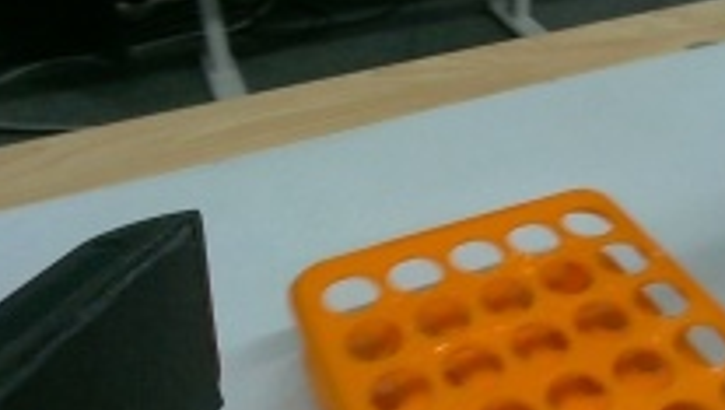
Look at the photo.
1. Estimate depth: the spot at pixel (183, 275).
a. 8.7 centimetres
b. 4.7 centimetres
a
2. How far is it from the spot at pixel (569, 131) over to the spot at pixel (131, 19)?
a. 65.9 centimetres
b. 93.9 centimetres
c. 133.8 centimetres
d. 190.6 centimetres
d
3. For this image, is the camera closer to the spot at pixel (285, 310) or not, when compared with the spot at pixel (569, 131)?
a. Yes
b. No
a
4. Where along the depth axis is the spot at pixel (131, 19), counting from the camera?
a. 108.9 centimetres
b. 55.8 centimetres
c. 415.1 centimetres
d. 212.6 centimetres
d
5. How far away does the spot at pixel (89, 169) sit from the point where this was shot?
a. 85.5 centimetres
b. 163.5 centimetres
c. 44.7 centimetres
c
